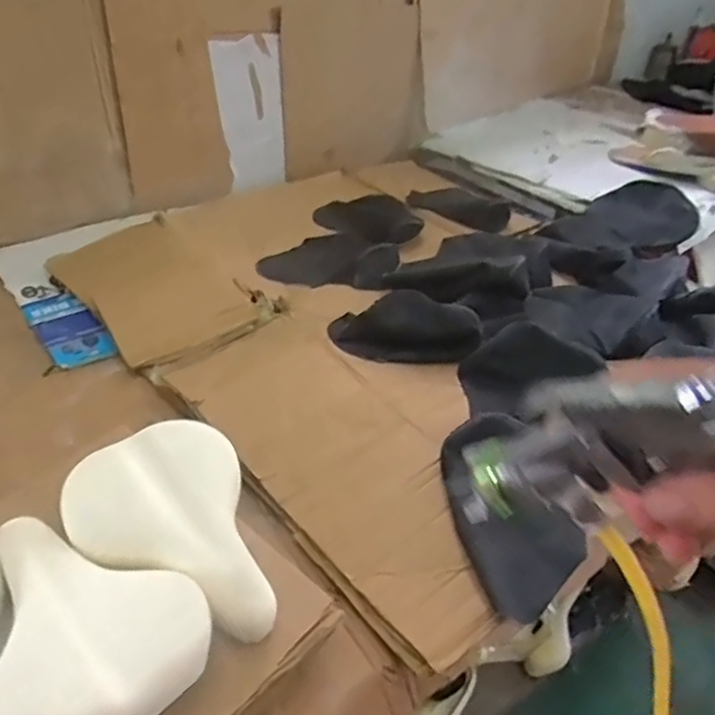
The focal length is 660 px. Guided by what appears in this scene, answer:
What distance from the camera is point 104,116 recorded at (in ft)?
4.36

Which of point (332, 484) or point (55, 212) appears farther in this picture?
point (55, 212)

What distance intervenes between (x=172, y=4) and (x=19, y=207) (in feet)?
1.68

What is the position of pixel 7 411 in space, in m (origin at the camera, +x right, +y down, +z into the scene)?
(-0.506, 0.077, 0.950)

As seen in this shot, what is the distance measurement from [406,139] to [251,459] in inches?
41.46

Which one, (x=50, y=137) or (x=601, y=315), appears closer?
(x=601, y=315)

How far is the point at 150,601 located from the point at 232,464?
191 mm

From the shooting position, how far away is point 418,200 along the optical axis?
5.112ft

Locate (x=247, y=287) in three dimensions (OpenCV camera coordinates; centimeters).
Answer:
(-19.2, -12.3, 115.0)

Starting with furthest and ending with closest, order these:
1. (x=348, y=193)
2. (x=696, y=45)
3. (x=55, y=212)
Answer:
(x=696, y=45)
(x=348, y=193)
(x=55, y=212)

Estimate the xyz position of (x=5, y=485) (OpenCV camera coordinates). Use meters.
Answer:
(-0.440, 0.160, 0.823)

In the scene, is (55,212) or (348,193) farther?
(348,193)

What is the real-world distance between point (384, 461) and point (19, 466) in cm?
47.6

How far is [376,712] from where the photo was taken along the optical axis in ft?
2.25

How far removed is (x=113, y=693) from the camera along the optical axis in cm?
52.4

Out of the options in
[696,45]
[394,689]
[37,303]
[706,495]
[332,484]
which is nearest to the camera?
[706,495]

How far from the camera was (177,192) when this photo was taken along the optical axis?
1482 mm

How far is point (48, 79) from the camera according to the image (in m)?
1.25

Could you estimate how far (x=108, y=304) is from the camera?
3.580 feet

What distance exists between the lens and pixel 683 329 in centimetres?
118.7

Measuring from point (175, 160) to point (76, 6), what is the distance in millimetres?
337

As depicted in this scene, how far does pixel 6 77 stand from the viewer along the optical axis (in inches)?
47.54

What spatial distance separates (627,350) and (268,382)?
0.61 m
